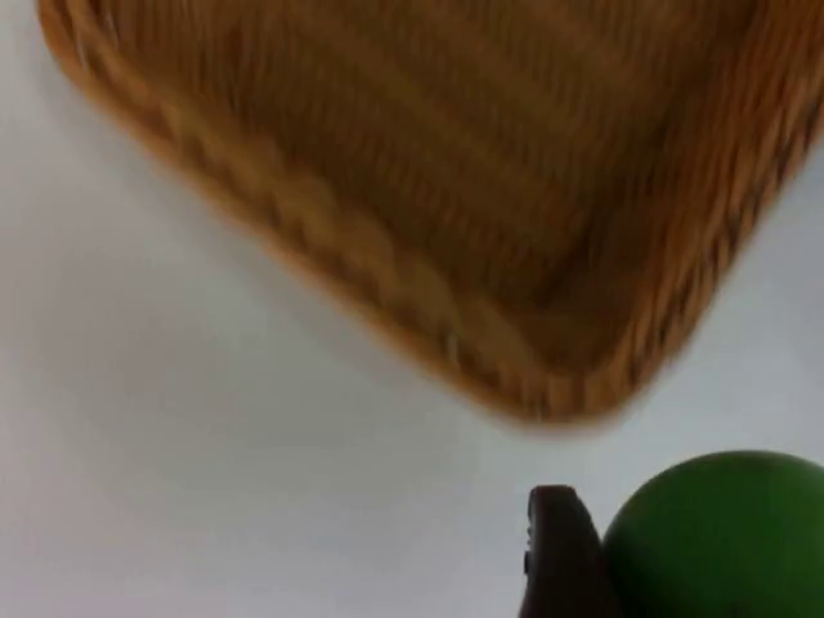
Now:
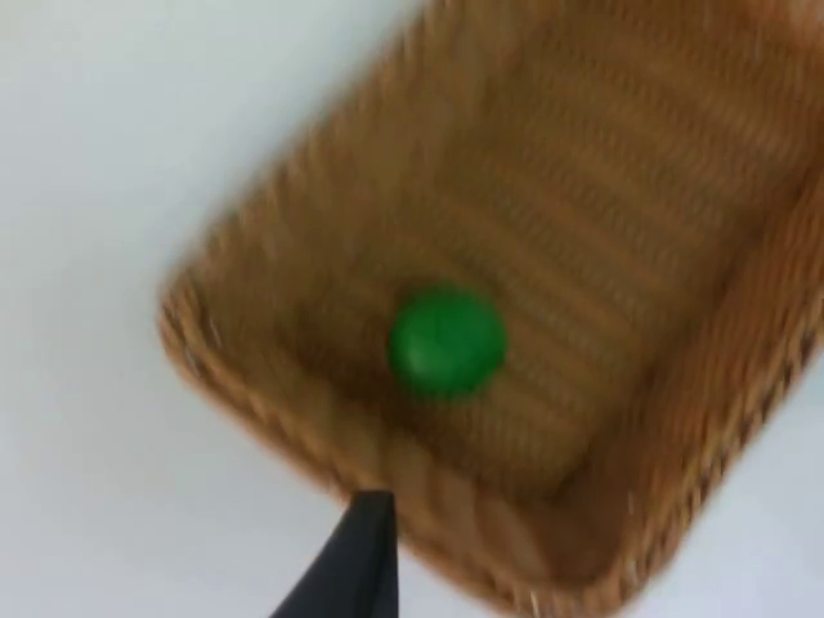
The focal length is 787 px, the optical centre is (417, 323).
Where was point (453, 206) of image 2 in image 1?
out of view
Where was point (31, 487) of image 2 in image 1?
out of view
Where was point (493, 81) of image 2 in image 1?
out of view
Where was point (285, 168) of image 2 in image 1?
out of view
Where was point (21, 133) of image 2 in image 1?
out of view
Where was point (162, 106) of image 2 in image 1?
out of view
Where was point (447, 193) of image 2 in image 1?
out of view
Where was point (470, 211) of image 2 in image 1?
out of view
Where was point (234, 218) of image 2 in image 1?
out of view
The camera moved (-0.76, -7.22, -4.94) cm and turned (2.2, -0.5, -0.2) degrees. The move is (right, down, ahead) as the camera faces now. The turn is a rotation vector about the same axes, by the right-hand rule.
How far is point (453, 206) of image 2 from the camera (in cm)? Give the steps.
Match in image 1: out of view, so can't triangulate
Depth: about 32.0 cm
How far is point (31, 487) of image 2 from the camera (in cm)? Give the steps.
Match in image 1: out of view, so can't triangulate
Depth: about 31.0 cm
